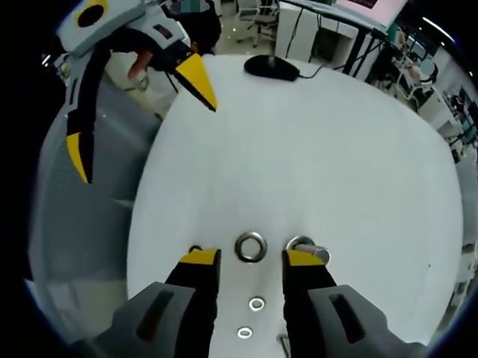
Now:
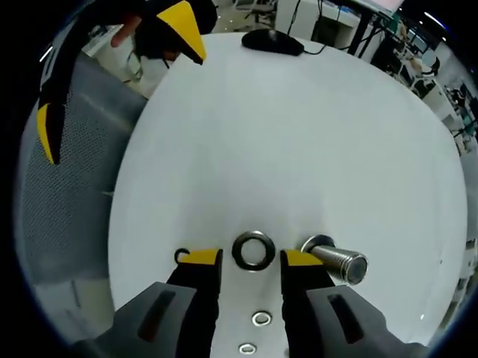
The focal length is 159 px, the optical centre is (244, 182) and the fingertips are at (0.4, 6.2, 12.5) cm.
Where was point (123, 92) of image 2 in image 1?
[138, 113]
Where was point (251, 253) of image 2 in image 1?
[248, 249]
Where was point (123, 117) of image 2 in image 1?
[138, 136]
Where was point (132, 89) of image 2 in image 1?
[141, 103]
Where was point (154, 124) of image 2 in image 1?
[168, 146]
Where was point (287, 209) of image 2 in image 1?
[278, 216]
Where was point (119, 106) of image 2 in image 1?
[135, 126]
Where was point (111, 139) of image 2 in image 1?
[128, 155]
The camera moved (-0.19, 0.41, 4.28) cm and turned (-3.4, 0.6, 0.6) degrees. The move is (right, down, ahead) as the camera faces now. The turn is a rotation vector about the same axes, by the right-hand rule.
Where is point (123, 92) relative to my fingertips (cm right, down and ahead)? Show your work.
Same point in image 1: (138, 113)
Lens distortion: too large to triangulate
Depth ~ 14.6 cm
Right of the camera ~ -16.9 cm
Down from the camera ~ -12.6 cm
From the fingertips = (right, down, depth) - fingertips = (-16.9, -12.6, 14.6) - (0.4, 6.2, 12.5) = (-17.3, -18.8, 2.1) cm
Between the fingers? no
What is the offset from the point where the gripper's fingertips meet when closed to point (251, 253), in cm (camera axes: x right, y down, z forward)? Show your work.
Same point in image 1: (248, 249)
Lens distortion: small
Corrected for the turn = (248, 249) rotated by (3.4, -0.6, -0.6) degrees = (247, 238)
Parallax in y = 238 - 253 = -15 px
Pixels from centre = 238 - 182 = 56 px
Depth = (focal length * move down - pixels from centre * move ahead) / parallax = (159 * 0.41 - 56 * 4.28) / (-15) = (65.19 - 239.68) / (-15) = -174.49 / (-15) = 11.6 cm
Right of the camera ~ 0.6 cm
Down from the camera ~ 5.6 cm
From the fingertips = (right, down, depth) - fingertips = (0.6, 5.6, 11.6) - (0.4, 6.2, 12.5) = (0.2, -0.6, -0.9) cm
Between the fingers? yes
